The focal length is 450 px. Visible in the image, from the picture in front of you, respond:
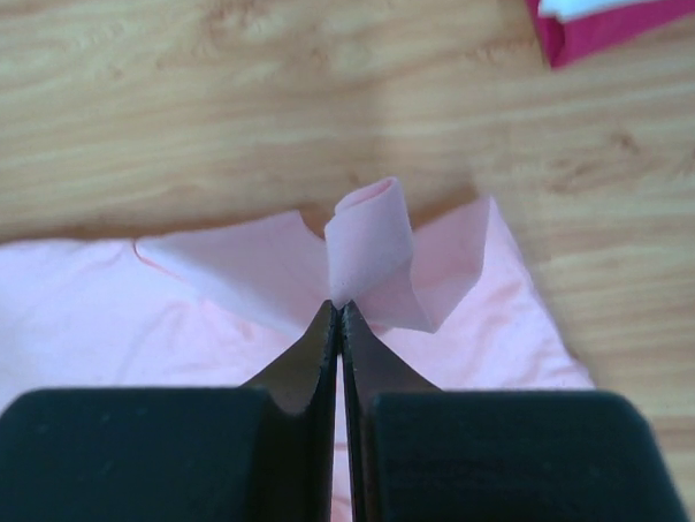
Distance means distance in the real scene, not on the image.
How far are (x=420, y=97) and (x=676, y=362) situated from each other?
226mm

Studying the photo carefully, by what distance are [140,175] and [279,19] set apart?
134mm

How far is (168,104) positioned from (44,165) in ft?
0.330

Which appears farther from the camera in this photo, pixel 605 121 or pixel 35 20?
pixel 35 20

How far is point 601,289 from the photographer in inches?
10.73

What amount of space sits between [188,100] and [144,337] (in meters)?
0.164

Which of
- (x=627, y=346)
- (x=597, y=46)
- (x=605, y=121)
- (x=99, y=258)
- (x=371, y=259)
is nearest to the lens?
(x=371, y=259)

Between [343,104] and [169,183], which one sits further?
[169,183]

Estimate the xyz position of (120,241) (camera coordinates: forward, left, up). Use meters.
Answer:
(0.302, 0.156, 0.013)

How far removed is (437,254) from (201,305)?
16.1 cm

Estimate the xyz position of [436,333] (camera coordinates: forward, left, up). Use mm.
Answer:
(288, -57, -46)

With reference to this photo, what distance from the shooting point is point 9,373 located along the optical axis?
329 mm

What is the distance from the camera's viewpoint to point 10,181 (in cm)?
30.4

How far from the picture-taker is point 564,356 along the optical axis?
280 mm

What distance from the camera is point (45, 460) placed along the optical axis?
30 millimetres

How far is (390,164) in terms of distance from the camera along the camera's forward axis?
0.899 feet

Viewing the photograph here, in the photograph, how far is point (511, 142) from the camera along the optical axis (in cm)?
26.4

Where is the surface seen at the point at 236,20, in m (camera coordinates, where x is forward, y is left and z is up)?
(0.270, 0.069, 0.149)

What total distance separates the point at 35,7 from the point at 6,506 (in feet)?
1.183

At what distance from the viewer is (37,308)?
0.317 meters

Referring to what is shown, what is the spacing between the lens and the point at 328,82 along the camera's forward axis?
0.270m

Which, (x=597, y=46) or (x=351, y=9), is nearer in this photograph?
(x=597, y=46)

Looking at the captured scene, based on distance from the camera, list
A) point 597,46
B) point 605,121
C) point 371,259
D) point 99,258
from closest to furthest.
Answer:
point 371,259 → point 597,46 → point 605,121 → point 99,258
